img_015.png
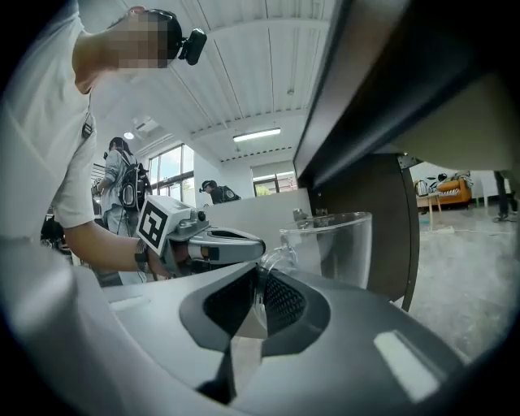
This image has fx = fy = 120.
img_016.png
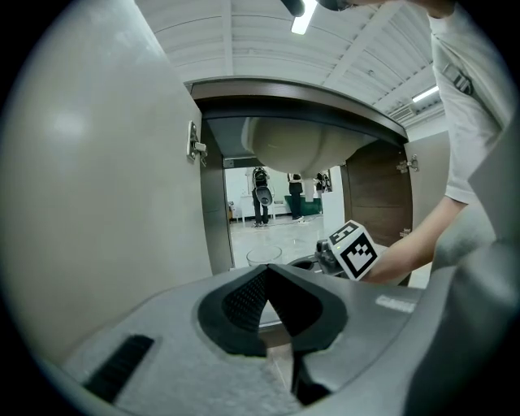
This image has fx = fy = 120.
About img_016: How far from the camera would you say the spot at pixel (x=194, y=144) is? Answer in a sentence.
In camera coordinates, the spot at pixel (x=194, y=144) has a depth of 0.16 meters.
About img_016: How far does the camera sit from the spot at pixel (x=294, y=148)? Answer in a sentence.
The spot at pixel (x=294, y=148) has a depth from the camera of 0.36 meters.
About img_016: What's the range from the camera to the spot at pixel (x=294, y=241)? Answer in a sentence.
The spot at pixel (x=294, y=241) appears at a camera distance of 1.46 meters.
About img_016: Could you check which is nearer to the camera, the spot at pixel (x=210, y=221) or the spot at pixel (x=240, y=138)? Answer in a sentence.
Depth-wise, of the spot at pixel (x=210, y=221) and the spot at pixel (x=240, y=138), the nearer is the spot at pixel (x=210, y=221).
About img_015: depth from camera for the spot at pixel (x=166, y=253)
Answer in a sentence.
The spot at pixel (x=166, y=253) sits 0.14 meters from the camera.
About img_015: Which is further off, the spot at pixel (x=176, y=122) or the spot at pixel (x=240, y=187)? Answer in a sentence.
When the spot at pixel (x=176, y=122) and the spot at pixel (x=240, y=187) are compared by camera distance, the farther is the spot at pixel (x=240, y=187).
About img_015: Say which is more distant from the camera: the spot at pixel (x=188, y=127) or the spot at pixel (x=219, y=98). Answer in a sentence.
Comparing how far the spot at pixel (x=188, y=127) and the spot at pixel (x=219, y=98) are from the camera, the farther is the spot at pixel (x=188, y=127).
